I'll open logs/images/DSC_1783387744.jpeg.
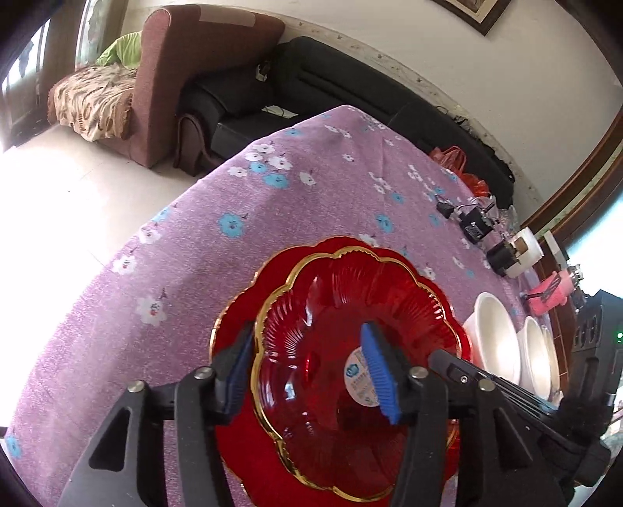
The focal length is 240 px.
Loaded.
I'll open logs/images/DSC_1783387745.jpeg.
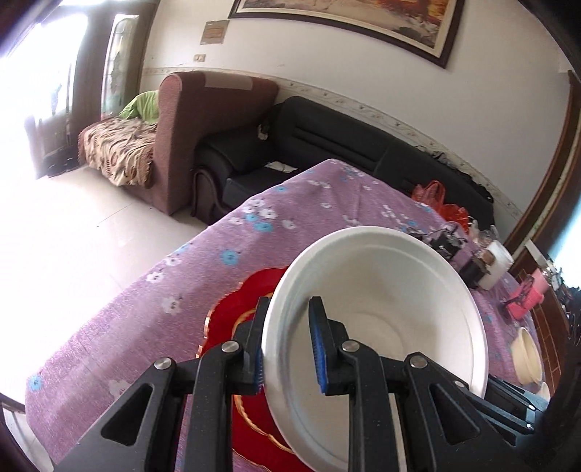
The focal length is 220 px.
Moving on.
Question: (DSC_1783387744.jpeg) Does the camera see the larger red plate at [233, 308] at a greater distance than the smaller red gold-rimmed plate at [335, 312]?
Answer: no

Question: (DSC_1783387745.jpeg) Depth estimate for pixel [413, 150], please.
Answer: Maybe 128.0 cm.

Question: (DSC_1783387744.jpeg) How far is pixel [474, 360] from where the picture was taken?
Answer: Close to 18.2 cm.

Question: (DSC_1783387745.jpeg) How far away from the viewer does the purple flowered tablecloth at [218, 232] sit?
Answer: The purple flowered tablecloth at [218, 232] sits about 28.4 cm away.

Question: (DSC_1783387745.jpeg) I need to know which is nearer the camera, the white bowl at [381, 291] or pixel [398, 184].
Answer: The white bowl at [381, 291], by the look of it.

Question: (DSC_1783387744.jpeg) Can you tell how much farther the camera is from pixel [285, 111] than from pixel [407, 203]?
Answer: That's about 84.8 cm.

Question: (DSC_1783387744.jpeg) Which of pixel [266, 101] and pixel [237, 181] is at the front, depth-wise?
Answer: That would be pixel [237, 181].

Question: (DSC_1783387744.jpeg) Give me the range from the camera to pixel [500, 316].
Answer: That's 24.4 cm.

